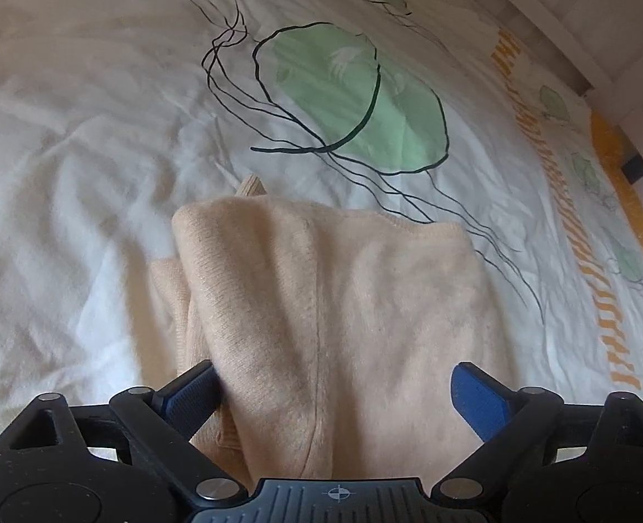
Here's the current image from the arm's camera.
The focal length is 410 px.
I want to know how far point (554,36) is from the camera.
97.0 cm.
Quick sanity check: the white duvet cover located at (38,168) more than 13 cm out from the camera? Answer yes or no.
Yes.
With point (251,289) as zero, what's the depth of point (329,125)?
21.2 cm.
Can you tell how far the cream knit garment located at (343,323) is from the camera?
17.3 cm.
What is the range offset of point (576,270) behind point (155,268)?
30.7 cm.
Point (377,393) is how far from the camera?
16.6 cm.
